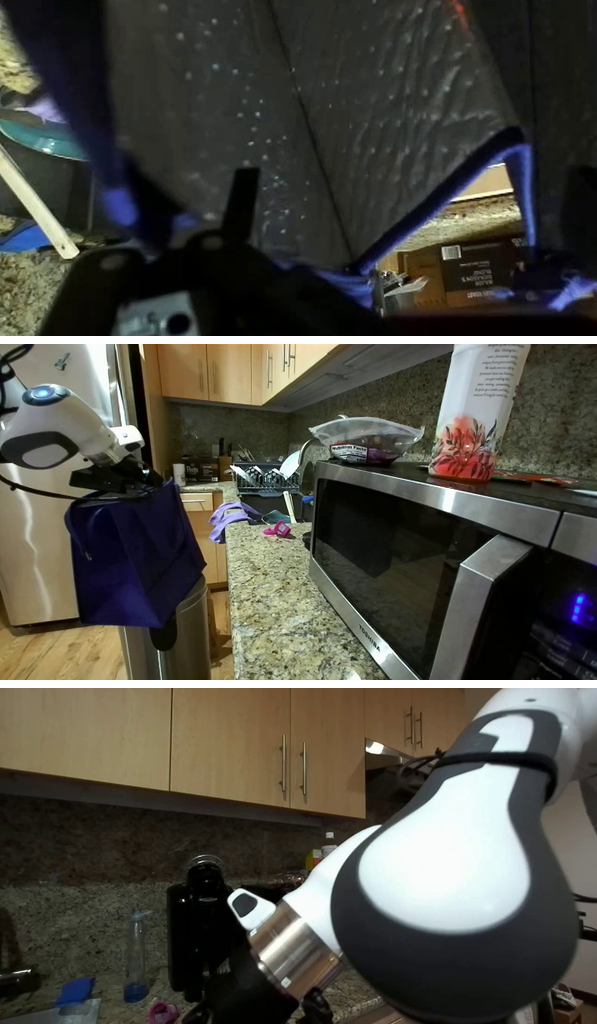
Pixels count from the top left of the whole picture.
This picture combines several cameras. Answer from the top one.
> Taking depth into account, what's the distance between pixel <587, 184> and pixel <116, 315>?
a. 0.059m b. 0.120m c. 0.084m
b
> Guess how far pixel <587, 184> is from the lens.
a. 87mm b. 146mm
b
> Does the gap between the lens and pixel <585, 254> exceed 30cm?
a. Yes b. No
b
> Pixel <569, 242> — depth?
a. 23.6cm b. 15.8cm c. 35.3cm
b
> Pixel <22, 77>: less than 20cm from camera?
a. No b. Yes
a
